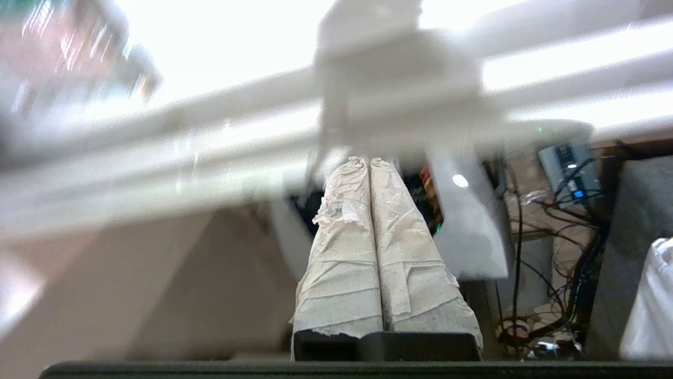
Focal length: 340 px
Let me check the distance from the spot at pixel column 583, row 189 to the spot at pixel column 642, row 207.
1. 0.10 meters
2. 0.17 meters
2.
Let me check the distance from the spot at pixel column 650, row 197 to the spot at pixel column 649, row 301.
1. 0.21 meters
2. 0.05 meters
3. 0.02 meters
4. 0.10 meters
1.
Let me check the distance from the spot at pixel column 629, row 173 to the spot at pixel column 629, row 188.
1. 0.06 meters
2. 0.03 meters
2.
